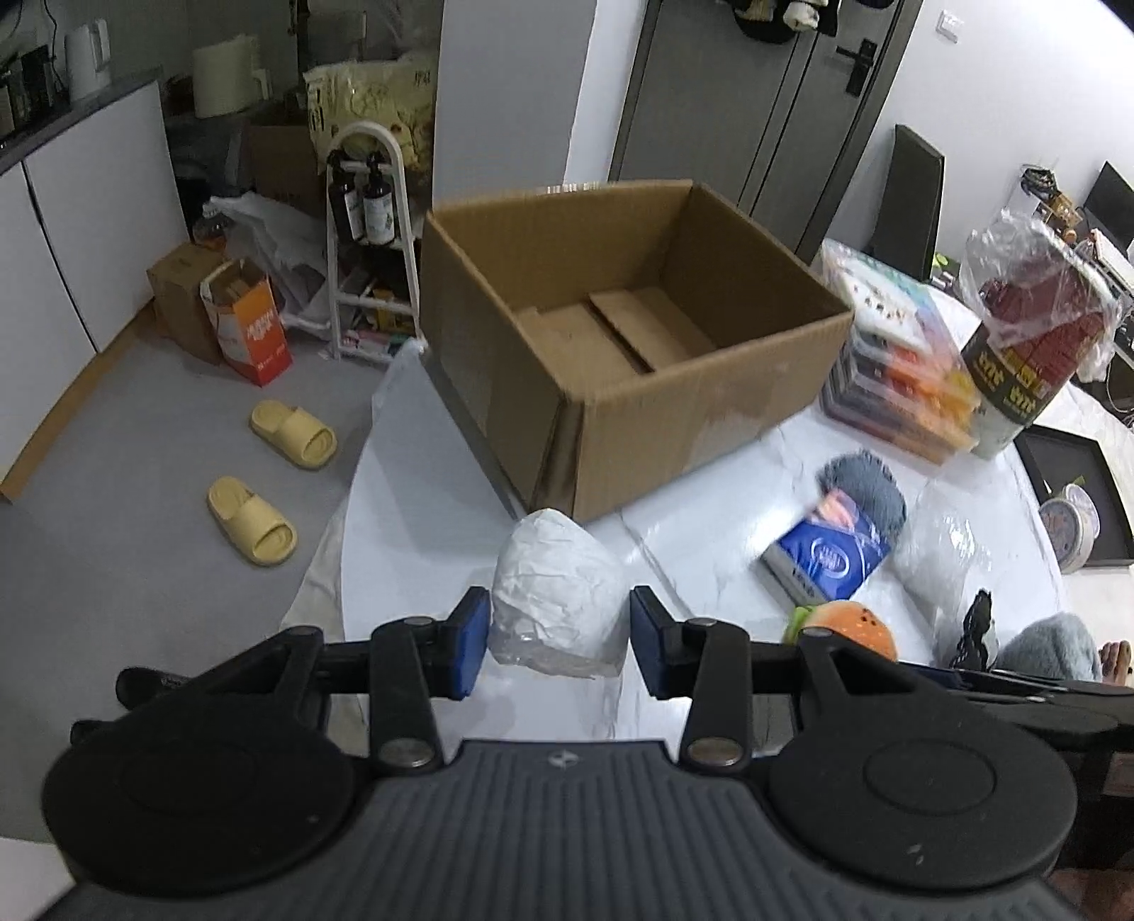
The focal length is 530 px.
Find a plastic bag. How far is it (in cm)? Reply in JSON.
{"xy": [560, 593], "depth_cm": 14.1}
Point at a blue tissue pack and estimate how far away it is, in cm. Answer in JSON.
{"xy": [828, 555], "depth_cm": 25.6}
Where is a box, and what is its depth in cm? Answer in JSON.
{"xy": [620, 334], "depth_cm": 35.5}
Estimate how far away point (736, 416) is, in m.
0.260
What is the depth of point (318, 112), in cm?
75.6
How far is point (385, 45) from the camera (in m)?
1.343
